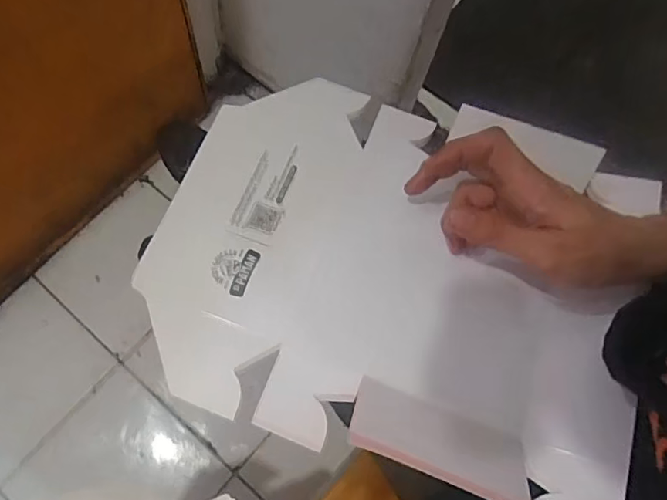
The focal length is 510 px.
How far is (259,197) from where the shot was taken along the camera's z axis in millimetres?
394

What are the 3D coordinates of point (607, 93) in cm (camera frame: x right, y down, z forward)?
(64.6, -37.1, 133.5)

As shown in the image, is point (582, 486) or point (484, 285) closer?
point (582, 486)

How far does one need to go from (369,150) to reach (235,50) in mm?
744

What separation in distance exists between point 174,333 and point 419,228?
0.200 meters

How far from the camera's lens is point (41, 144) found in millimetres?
796

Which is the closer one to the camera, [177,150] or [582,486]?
[582,486]

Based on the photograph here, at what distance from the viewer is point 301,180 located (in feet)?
1.332

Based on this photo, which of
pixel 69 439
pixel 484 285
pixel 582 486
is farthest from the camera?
pixel 69 439

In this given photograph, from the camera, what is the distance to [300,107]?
17.08 inches

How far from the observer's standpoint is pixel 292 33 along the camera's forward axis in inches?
36.93

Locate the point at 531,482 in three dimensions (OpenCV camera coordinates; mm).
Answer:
(122, 146, 329)

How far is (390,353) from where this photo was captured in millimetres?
357

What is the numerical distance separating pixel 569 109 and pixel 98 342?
3.931 feet

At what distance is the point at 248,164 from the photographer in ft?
1.350

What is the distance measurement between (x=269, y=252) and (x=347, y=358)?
0.096 meters

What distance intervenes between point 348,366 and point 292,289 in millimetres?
68

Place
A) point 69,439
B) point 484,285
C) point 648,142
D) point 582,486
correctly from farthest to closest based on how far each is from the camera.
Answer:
point 648,142, point 69,439, point 484,285, point 582,486

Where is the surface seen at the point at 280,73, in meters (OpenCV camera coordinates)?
(-0.113, -0.356, 1.048)

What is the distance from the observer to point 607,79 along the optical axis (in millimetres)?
1329

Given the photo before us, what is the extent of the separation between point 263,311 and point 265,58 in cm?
78.8

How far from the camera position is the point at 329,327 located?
0.361 meters

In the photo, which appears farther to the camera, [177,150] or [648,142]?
[648,142]
